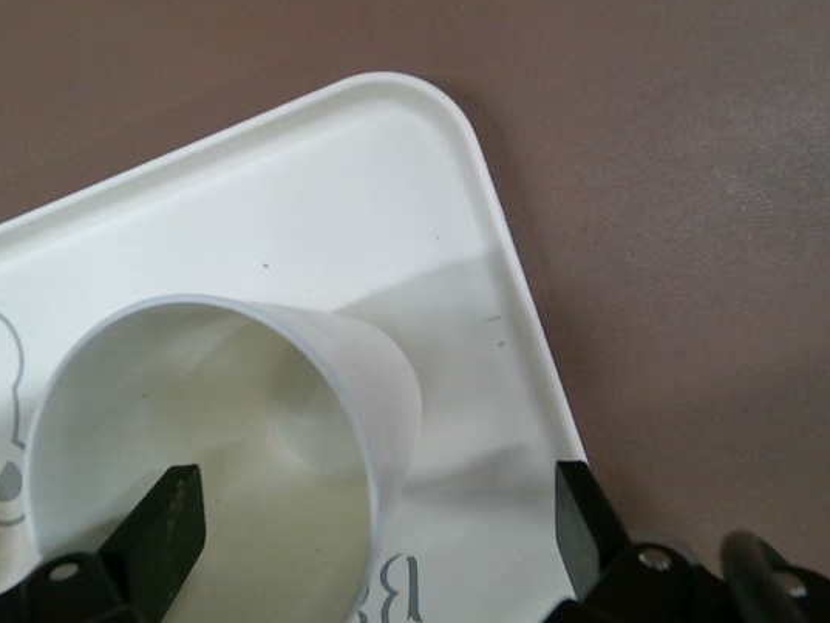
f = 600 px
Distance from the claw tips to the tray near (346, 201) is estimated at 9 centimeters.
